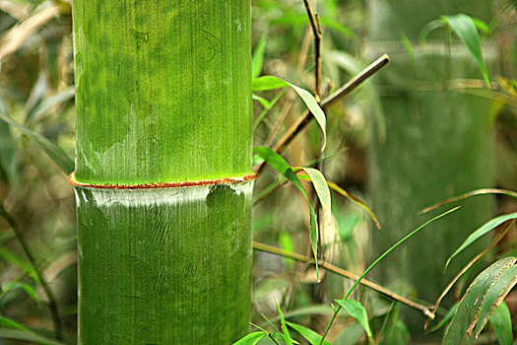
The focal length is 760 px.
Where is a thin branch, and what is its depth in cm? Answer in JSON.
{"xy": [344, 273], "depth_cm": 53.8}
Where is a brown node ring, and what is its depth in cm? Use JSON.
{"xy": [162, 183], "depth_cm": 41.4}
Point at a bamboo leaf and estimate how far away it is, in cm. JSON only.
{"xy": [294, 179], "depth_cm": 45.0}
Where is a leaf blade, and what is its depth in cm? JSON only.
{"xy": [302, 95], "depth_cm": 43.2}
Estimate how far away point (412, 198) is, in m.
0.685
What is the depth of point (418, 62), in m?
0.679
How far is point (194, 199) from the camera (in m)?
0.420
